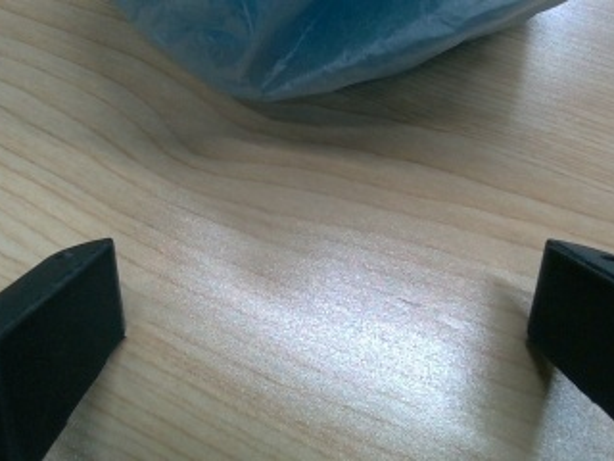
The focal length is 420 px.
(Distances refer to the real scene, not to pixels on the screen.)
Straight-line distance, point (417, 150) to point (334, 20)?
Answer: 4 centimetres
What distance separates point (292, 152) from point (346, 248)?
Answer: 3 centimetres
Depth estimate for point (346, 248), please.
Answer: 11 centimetres
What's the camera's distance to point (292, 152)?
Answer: 12 centimetres
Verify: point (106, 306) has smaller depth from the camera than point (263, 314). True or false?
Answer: True
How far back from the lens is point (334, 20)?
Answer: 11 centimetres
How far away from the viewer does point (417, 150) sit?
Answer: 12 centimetres
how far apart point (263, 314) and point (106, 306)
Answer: 4 centimetres
